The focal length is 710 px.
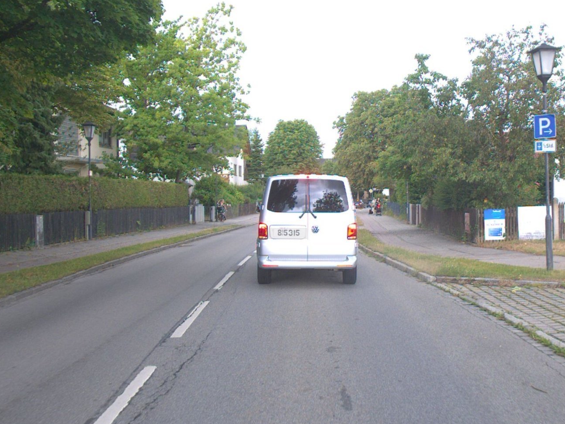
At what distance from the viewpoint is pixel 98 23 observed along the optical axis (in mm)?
13340

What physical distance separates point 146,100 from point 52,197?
16186mm

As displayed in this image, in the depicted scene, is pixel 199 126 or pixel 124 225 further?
pixel 199 126

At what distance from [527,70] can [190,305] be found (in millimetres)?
12923

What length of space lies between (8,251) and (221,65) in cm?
2418

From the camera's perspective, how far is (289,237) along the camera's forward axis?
40.4ft

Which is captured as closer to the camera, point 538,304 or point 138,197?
point 538,304

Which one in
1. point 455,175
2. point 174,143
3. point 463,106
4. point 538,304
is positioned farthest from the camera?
point 174,143

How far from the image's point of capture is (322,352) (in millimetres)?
7376

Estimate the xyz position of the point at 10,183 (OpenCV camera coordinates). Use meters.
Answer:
(-7.84, -0.78, 21.12)

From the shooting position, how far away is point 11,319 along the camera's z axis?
1054 centimetres

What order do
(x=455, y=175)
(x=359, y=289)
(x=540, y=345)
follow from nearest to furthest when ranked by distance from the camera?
(x=540, y=345)
(x=359, y=289)
(x=455, y=175)

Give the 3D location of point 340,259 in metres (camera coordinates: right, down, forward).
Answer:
(1.01, 0.79, 12.29)

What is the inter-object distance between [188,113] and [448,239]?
19.2 metres

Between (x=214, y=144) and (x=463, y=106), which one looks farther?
(x=214, y=144)

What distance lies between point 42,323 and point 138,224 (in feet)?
76.0

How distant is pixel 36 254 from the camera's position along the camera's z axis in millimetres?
21925

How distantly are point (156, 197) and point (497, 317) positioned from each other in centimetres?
2814

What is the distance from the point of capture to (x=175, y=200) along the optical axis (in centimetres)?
3985

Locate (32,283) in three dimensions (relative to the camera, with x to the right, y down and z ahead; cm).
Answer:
(-488, 132, 1429)

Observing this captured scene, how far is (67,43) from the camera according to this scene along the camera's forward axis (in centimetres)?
1270

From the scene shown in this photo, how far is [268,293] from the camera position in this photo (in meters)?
12.2

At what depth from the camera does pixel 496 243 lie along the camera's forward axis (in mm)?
19922
